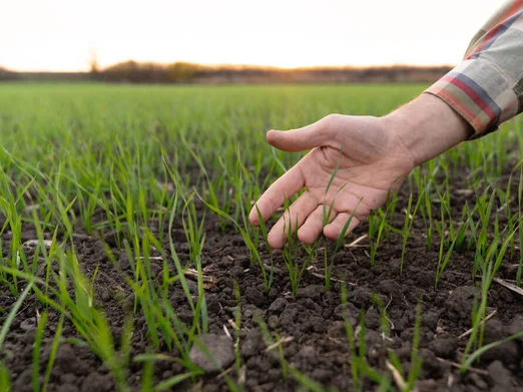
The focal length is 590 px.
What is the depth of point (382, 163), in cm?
76.7
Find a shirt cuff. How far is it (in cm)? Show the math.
Location: (478, 95)
Opposite edges: (445, 75), (514, 115)
Apparent size = √((514 − 445)² + (115 − 75)²) = 80 px
Physical size ≈ 10.3 cm
Distance = focal length × physical size / apparent size = 590 × 10.3 / 80 = 76.0 cm
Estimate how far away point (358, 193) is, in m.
0.75
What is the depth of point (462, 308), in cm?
58.2
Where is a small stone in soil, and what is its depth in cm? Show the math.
Location: (215, 352)
Opposite edges: (190, 359), (232, 348)
Apparent size = √((232 − 190)² + (359 − 348)²) = 43 px
Physical size ≈ 3.8 cm
Distance = focal length × physical size / apparent size = 590 × 3.8 / 43 = 52.1 cm
